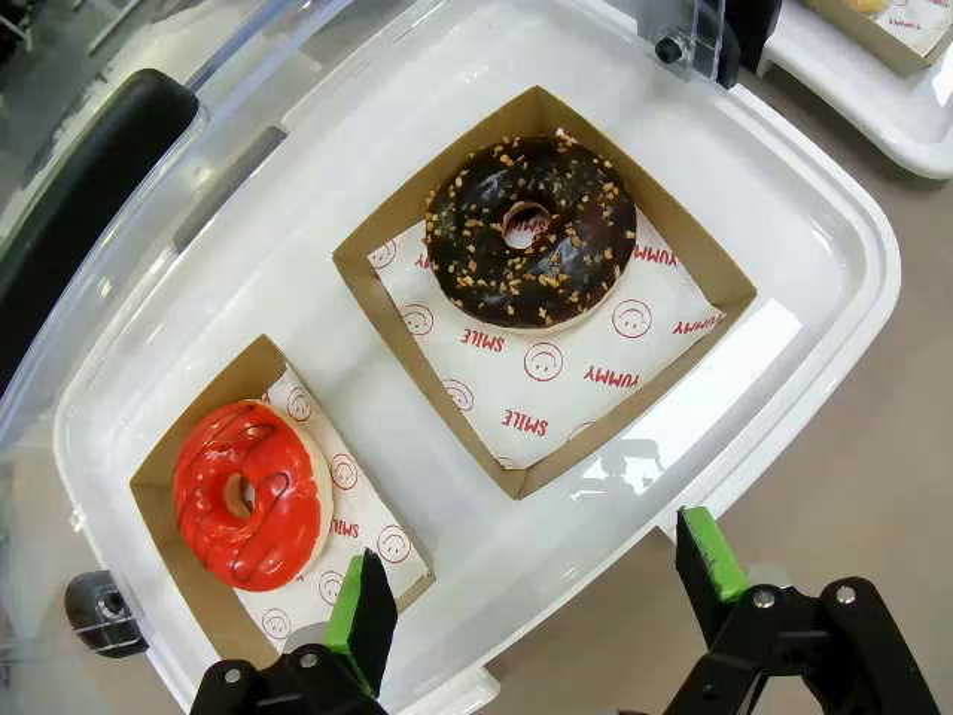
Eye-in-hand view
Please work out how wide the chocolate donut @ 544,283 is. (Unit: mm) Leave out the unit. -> 92
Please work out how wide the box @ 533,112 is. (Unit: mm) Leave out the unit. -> 140
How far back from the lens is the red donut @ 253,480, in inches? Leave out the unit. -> 9.3
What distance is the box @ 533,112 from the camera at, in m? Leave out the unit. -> 0.236
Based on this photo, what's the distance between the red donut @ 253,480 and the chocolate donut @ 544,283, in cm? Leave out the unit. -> 15.9
